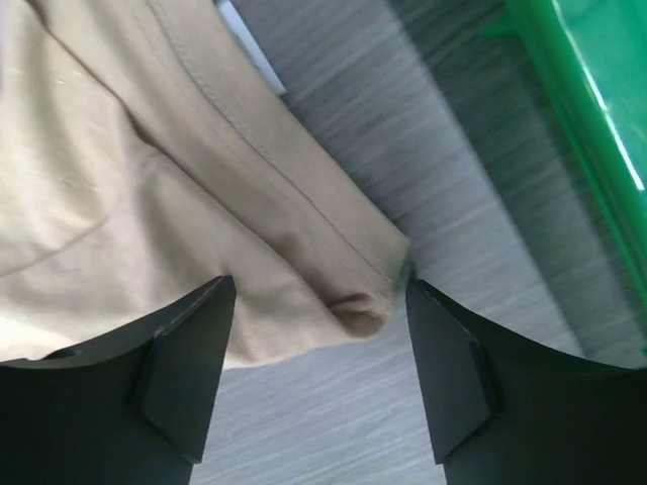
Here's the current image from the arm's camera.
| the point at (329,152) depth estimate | 5.2 inches |
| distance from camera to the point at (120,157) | 5.1 inches |
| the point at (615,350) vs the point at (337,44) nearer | The point at (337,44) |
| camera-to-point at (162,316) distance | 4.0 inches |
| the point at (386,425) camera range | 7.2 inches |
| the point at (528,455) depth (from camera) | 2.6 inches |
